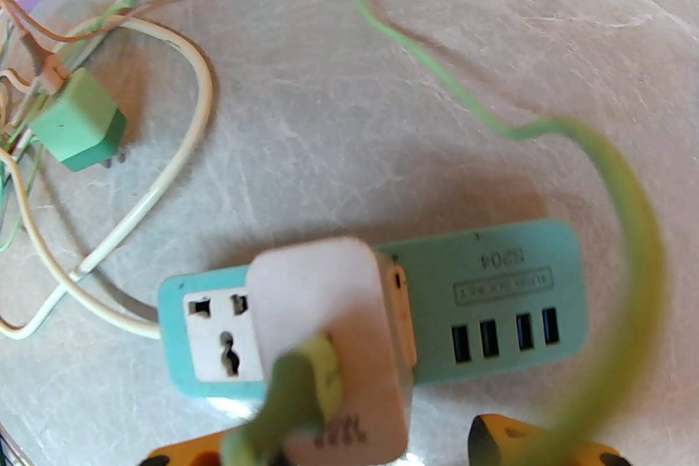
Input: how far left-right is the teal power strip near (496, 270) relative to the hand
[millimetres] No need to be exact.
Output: right by 37
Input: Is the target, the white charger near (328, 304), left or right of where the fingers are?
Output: left
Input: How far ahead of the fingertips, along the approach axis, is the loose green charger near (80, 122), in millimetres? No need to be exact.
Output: 80
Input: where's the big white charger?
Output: plugged into the teal power strip
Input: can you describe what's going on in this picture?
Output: a teal power strip with a white cord lies on a grey marbled surface, with a chunky pale charger plugged into it and a green cable in the foreground. a small green plug and a tangle of cables sit off in the upper left. parts of the gripper show along the bottom edge.
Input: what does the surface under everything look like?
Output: it's a greyish surface with thin, pale marble-like veins running through it.
